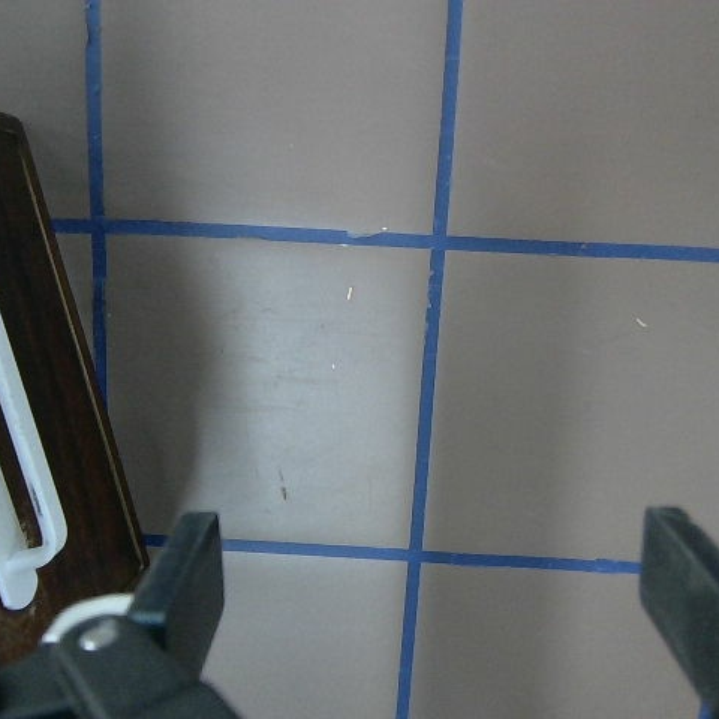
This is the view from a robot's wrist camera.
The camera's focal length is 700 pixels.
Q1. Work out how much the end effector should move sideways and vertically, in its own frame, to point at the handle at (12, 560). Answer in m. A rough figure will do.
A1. left 0.20 meters, down 0.11 meters

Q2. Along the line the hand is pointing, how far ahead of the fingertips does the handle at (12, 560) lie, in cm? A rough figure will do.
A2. 18 centimeters

